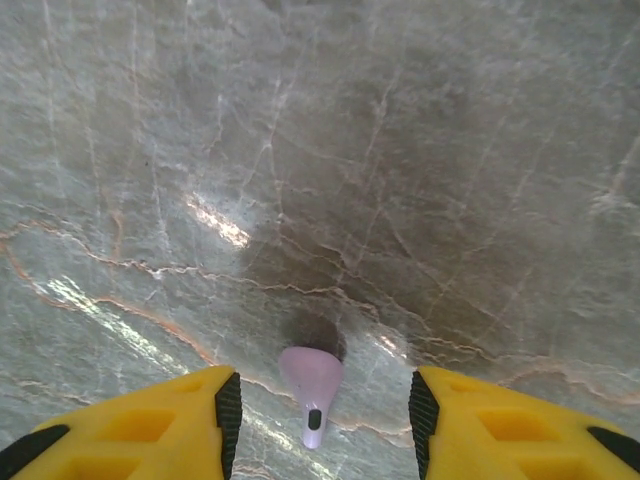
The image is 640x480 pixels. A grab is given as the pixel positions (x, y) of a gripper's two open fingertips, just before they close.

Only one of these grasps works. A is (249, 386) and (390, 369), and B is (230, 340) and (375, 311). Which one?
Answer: A

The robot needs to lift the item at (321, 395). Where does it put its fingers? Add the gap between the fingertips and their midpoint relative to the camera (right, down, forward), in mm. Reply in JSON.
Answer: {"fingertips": [[255, 396], [390, 381]], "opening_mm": 38, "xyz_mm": [-1, 40, 103]}

